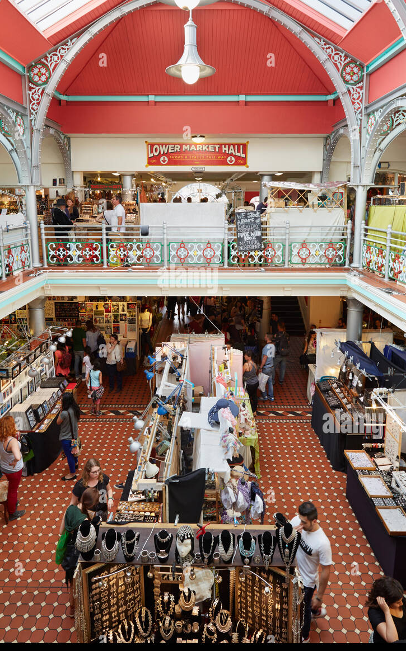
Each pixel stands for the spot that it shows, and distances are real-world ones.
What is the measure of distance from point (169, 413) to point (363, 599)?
3598 millimetres

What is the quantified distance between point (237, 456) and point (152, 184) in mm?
14796

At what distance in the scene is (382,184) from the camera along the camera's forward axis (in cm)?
1592

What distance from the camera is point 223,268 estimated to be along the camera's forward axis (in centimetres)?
1142

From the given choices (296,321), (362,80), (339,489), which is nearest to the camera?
(339,489)

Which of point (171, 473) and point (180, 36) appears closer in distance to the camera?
point (171, 473)

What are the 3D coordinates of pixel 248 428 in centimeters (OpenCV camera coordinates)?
(76, 172, 819)

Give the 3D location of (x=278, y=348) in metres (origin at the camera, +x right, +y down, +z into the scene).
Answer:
(2.09, 0.64, 13.62)

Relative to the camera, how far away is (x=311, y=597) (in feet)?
17.9

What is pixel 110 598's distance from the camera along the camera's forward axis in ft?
15.1

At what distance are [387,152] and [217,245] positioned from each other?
7024 millimetres

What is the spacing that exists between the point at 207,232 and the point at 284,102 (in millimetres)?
5238

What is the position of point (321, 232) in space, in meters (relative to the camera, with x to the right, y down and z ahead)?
(2.90, -2.28, 11.85)

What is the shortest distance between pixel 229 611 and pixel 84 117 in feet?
42.7

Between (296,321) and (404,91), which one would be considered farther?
(296,321)

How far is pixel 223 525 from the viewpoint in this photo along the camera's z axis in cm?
531

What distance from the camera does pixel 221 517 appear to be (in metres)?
6.63

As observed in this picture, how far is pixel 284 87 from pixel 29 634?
13.6 metres

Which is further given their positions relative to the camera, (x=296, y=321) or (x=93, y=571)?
(x=296, y=321)

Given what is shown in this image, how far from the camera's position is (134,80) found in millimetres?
13220

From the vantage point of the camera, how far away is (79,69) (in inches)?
508

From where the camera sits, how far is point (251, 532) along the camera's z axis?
5.13 m

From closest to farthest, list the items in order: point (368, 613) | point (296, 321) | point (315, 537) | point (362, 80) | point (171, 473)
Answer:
point (368, 613) < point (315, 537) < point (171, 473) < point (362, 80) < point (296, 321)
